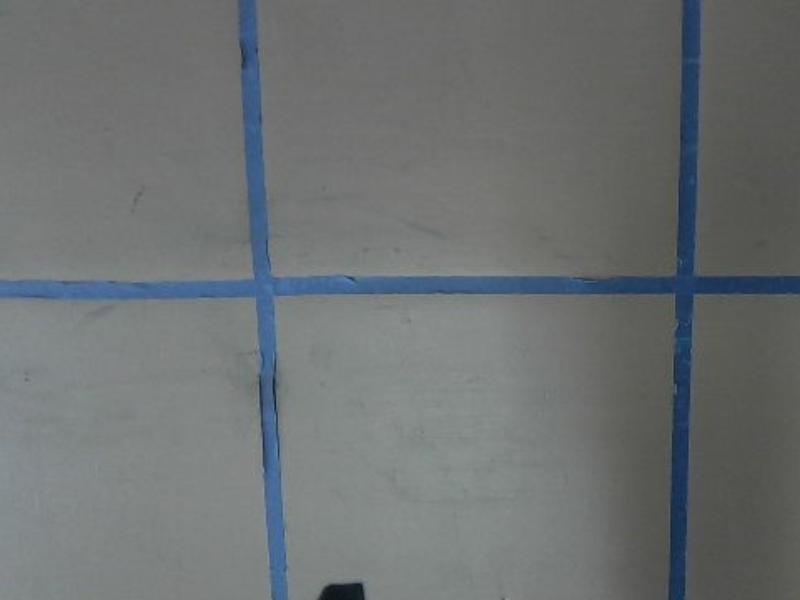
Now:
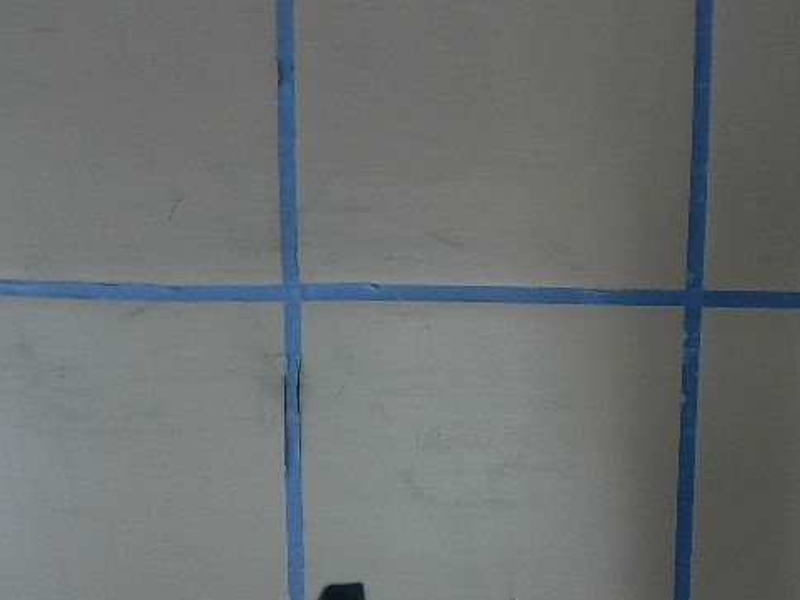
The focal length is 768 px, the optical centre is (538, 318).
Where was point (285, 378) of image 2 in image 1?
[260, 376]
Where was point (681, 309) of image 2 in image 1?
[671, 297]
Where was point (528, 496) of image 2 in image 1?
[516, 493]
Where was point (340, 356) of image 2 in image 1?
[316, 353]
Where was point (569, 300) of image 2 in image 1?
[555, 289]
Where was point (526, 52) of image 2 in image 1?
[504, 27]
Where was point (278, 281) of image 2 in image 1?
[249, 276]
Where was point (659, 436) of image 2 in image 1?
[651, 428]
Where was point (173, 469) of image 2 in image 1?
[147, 473]
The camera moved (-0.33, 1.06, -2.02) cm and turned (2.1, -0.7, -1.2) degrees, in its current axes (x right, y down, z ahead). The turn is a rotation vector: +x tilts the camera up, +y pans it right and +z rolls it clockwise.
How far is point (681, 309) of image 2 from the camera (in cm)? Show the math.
Same point in image 1: (671, 297)
Lens distortion: small
Without the rotation = (671, 297) rotated by (-2.1, 0.7, 1.2) degrees = (681, 328)
Shift in y = 328 - 309 = 19 px
Pixels from centre = 328 - 318 = 10 px
Depth = (focal length * move down - pixels from centre * move ahead) / shift = (768 * 1.06 - 10 * (-2.02)) / 19 = (814.08 - (-20.2)) / 19 = 834.28 / 19 = 43.9 cm
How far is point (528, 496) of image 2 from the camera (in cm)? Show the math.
Same point in image 1: (516, 493)
Lens distortion: small
Without the rotation = (516, 493) rotated by (-2.1, 0.7, 1.2) degrees = (521, 522)
Shift in y = 522 - 496 = 26 px
Pixels from centre = 522 - 318 = 204 px
Depth = (focal length * move down - pixels from centre * move ahead) / shift = (768 * 1.06 - 204 * (-2.02)) / 26 = (814.08 - (-412.08)) / 26 = 1226.16 / 26 = 47.2 cm
